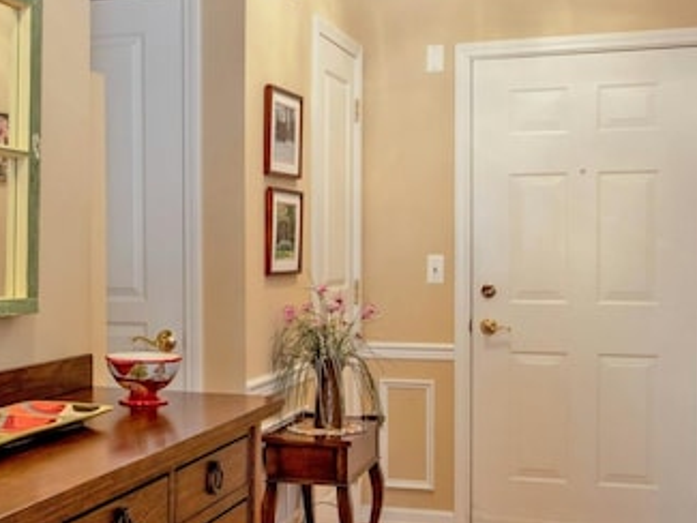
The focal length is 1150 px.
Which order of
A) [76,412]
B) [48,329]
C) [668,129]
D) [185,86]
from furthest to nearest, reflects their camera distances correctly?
[668,129] > [185,86] > [48,329] > [76,412]

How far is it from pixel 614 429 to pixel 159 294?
2.09m

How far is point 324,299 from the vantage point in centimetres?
435

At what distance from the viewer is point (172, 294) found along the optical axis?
3.68 metres

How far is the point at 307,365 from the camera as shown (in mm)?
4012

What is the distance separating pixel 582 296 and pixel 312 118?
1.39 metres

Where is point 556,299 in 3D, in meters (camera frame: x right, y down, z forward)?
(0.84, 0.15, 4.85)

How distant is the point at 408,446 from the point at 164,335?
2.65 m

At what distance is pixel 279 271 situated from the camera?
3892 millimetres

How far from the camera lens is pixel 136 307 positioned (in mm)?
3705

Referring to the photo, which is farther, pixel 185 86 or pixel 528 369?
pixel 528 369

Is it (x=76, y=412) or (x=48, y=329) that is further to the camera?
(x=48, y=329)

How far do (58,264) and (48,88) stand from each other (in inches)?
14.6

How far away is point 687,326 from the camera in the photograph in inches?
186

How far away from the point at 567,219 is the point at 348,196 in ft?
2.93

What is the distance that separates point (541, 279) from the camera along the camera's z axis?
192 inches

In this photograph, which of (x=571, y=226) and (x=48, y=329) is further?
(x=571, y=226)

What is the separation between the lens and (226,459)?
214 cm

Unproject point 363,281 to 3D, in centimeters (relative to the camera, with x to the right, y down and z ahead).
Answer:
(6, 9, 502)

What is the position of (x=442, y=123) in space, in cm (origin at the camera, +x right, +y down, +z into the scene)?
(40, -59, 495)

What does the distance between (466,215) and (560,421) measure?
92 cm

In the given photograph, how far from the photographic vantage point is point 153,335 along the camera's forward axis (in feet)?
12.0

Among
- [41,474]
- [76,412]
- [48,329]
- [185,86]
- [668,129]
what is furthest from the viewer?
[668,129]
